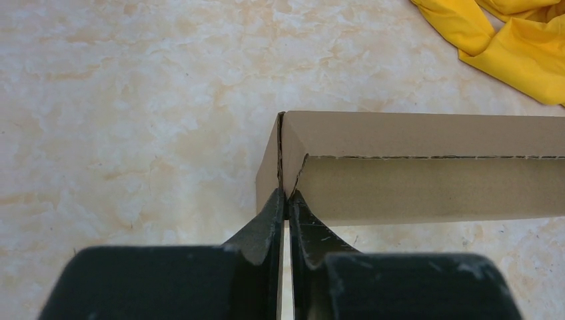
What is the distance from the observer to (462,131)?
0.17 m

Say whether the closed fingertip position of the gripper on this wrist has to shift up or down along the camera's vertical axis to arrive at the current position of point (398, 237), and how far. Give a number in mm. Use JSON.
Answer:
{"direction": "down", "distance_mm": 74}

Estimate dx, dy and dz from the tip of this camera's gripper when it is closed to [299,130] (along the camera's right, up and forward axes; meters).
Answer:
(0.006, 0.034, -0.004)

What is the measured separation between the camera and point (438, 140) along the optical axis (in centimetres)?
15.4

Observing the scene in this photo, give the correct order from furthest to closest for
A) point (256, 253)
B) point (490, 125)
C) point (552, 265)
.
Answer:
point (552, 265), point (490, 125), point (256, 253)

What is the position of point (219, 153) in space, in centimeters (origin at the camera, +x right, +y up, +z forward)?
(-7.9, 0.7, 33.6)

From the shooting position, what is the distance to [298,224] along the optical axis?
95 mm

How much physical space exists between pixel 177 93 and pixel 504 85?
476mm

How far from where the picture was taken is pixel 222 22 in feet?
1.26

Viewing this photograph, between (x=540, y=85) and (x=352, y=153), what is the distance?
0.46 metres

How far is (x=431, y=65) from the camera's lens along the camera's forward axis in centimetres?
42.4

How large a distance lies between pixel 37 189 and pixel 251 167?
22.2 cm

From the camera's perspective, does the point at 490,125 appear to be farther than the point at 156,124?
No

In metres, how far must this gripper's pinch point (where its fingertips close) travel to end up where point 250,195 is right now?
0.19

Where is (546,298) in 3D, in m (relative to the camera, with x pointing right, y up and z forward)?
(0.322, -0.172, 0.355)

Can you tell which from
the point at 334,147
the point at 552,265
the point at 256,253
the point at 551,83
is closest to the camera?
the point at 256,253

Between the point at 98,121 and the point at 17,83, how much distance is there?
9.9cm

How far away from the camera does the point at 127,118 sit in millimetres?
329

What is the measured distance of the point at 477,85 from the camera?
42.9cm

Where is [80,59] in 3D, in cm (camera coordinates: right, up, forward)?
(-24.6, 12.0, 33.9)

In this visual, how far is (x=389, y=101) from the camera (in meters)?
0.40

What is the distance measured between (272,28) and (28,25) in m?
0.29

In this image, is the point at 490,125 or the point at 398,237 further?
the point at 398,237

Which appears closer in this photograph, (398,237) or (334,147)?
(334,147)

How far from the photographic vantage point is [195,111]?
34.5 cm

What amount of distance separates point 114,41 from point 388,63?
36.4cm

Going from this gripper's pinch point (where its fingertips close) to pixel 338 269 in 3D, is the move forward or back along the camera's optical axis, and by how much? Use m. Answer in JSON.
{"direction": "back", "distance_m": 0.111}
